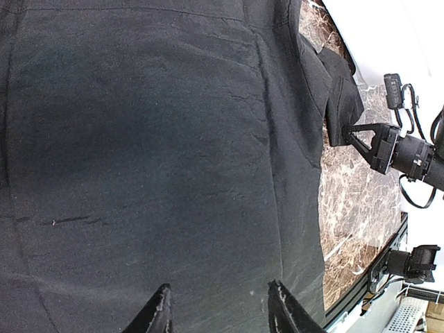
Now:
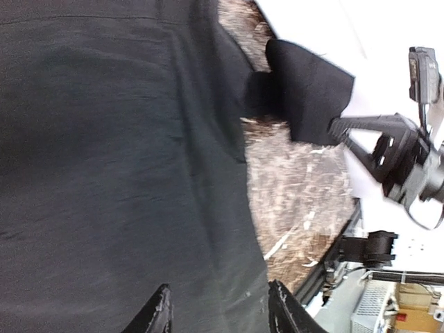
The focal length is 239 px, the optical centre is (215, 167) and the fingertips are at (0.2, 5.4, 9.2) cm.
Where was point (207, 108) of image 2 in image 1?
[289, 112]
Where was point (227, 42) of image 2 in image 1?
[308, 50]
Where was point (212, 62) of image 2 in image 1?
[295, 68]
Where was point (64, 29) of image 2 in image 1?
[159, 21]
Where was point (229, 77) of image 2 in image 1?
[312, 84]
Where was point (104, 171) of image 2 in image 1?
[196, 165]
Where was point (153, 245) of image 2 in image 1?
[232, 240]
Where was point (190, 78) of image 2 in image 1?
[275, 82]
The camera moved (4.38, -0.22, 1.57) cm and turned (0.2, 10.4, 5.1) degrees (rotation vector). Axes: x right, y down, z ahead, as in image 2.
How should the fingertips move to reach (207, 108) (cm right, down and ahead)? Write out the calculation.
Same point in image 1: (289, 112)
Lens distortion: too large to triangulate
Estimated depth ≈ 28.1 cm
Right of the camera ≈ -1.0 cm
Down from the camera ≈ -7.1 cm
From the fingertips = (right, down, depth) - fingertips = (-1.0, -7.1, 28.1) - (0.2, 5.4, 9.2) = (-1.2, -12.5, 18.9) cm
Would the fingertips close on that exact spot? no
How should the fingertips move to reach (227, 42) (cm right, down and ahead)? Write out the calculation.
Same point in image 1: (308, 50)
Lens distortion: too large to triangulate
Estimated depth ≈ 26.2 cm
Right of the camera ≈ 1.4 cm
Down from the camera ≈ -15.2 cm
From the fingertips = (right, down, depth) - fingertips = (1.4, -15.2, 26.2) - (0.2, 5.4, 9.2) = (1.2, -20.6, 17.0) cm
Would the fingertips close on that exact spot? no
